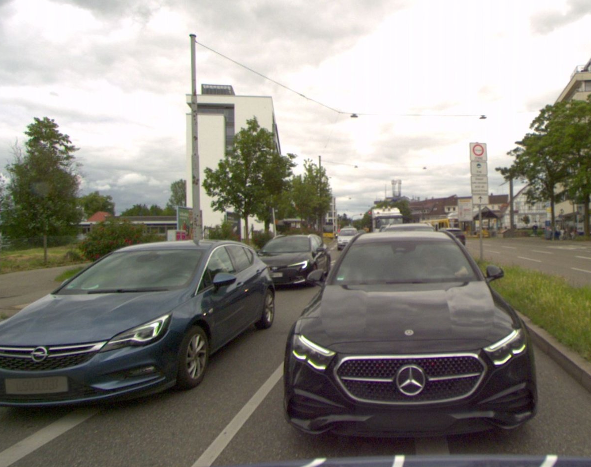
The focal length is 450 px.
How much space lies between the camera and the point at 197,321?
5.04 m

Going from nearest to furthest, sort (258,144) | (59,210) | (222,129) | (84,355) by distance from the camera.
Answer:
(84,355)
(258,144)
(59,210)
(222,129)

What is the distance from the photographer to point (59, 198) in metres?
54.9

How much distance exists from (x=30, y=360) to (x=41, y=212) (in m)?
54.9

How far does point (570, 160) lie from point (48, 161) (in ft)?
172

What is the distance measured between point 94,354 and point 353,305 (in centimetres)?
215

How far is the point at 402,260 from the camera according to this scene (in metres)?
4.66

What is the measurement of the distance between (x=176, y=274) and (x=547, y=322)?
560 cm

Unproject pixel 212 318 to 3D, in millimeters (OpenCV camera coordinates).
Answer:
(-834, 942, 5374)

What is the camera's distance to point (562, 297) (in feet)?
23.5

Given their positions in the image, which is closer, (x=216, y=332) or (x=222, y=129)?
(x=216, y=332)

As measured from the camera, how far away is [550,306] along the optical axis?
6.09m

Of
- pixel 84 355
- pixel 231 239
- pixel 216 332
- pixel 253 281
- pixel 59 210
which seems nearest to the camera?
pixel 84 355

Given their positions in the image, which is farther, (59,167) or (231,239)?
(59,167)

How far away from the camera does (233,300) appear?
19.5 feet

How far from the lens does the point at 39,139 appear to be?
5937 centimetres

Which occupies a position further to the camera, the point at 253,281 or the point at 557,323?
the point at 253,281

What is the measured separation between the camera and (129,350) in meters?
4.26

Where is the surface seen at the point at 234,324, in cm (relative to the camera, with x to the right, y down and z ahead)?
(-66, 112, 589)

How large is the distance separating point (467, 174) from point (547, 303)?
7960mm

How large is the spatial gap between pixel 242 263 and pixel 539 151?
37.5m

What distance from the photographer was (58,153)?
189 feet

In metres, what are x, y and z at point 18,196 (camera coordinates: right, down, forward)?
(-27.03, -3.84, 54.19)
